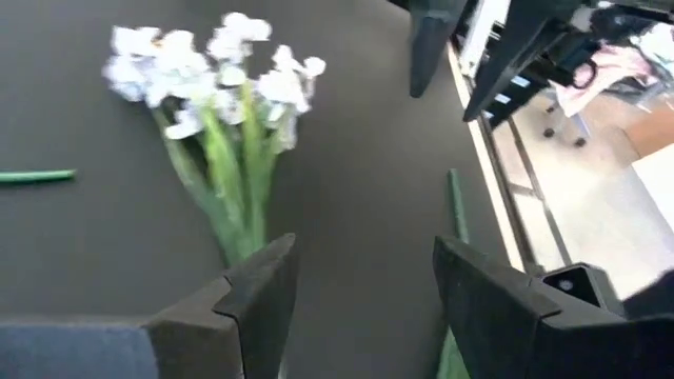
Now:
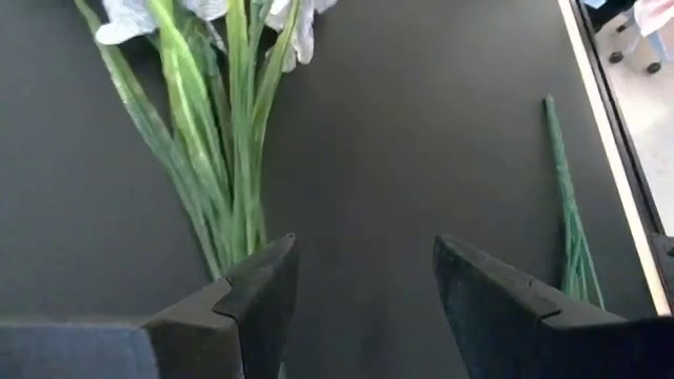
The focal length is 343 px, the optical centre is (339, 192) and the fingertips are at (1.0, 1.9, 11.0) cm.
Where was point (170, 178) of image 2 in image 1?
[208, 220]
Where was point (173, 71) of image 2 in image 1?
[211, 156]
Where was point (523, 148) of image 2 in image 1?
[434, 205]
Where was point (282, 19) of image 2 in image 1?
[276, 122]
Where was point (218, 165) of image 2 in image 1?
[239, 212]
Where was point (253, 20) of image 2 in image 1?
[259, 124]
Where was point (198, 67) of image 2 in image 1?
[228, 152]
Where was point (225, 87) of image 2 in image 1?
[244, 165]
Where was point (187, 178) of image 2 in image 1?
[220, 219]
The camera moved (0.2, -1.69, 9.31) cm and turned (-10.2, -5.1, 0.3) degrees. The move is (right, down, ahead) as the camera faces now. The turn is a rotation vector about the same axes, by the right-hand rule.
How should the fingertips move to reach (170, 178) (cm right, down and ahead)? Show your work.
In image 1: (208, 220)
Lens distortion: small
With the camera's turn undone = (208, 220) rotated by (10.2, 5.1, -0.3) degrees = (242, 159)
Shift in x = 242 - 170 = 72 px
Pixels from centre = 242 - 339 = -97 px
Depth = (focal length * move right - pixels from centre * move ahead) / shift = (343 * 0.2 - (-97) * 9.31) / 72 = (68.6 - (-903.07)) / 72 = 971.67 / 72 = 13.5 cm
Right of the camera = (x - centre x) * depth / focal length = (170 - 339) * 13.5 / 343 = -6.7 cm
Down from the camera = (y - centre y) * depth / focal length = (178 - 192) * 13.5 / 343 = -0.6 cm
From the fingertips = (right, down, depth) - fingertips = (-6.7, -0.6, 13.5) - (1.0, 1.9, 11.0) = (-7.7, -2.5, 2.5) cm
Between the fingers? no
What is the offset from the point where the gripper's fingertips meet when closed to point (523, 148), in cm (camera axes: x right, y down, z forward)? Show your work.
In image 1: (434, 205)
Lens distortion: small
With the camera's turn undone = (434, 205) rotated by (10.2, 5.1, -0.3) degrees = (469, 142)
Shift in x = 469 - 523 = -54 px
Pixels from centre = 469 - 339 = 130 px
Depth = (focal length * move right - pixels from centre * move ahead) / shift = (343 * 0.2 - 130 * 9.31) / (-54) = (68.6 - 1210.3) / (-54) = -1141.7 / (-54) = 21.1 cm
Right of the camera ~ 11.5 cm
Down from the camera ~ -2.7 cm
From the fingertips = (right, down, depth) - fingertips = (11.5, -2.7, 21.1) - (1.0, 1.9, 11.0) = (10.5, -4.6, 10.1) cm
Between the fingers? no
